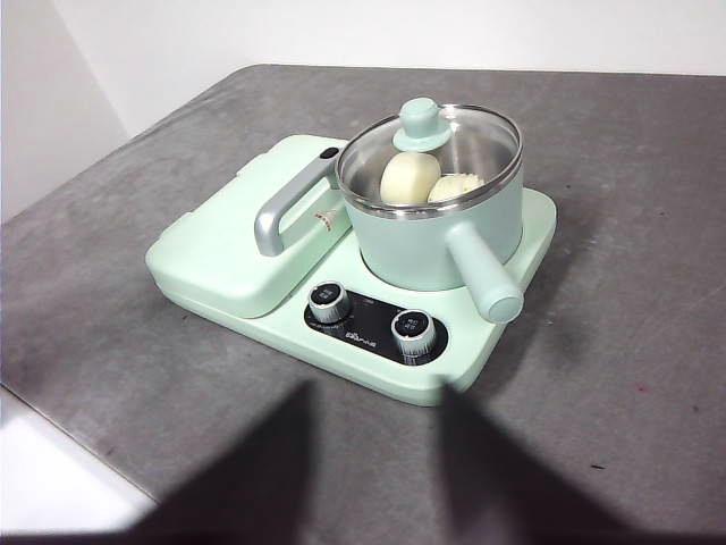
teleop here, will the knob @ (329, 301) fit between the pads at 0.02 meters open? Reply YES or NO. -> NO
